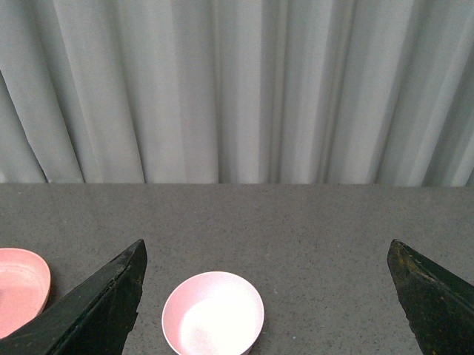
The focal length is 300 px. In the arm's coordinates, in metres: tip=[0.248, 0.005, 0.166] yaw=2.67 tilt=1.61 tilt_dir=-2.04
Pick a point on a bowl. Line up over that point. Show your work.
Bowl: pixel (213, 313)
Spot straight below the gripper: below the image
Gap right in the image: about -0.048 m
Gap up in the image: about 0.190 m
Image right, in the arm's axes = (cos(yaw), sin(yaw)) = (cos(2.67), sin(2.67)) = (-0.891, 0.454)
Image up, in the arm's axes = (-sin(yaw), cos(yaw)) = (-0.454, -0.891)
Move = gap right * image right + gap up * image up = -0.048 * (-0.891, 0.454) + 0.190 * (-0.454, -0.891) = (-0.043, -0.191) m
Target = tip + move = (0.248, 0.005) + (-0.043, -0.191) = (0.205, -0.186) m
Distance to move = sqrt((-0.043)^2 + (-0.191)^2) = 0.196 m
Lined up before the move (within 0.02 m)? 0.196 >= 0.02, so no
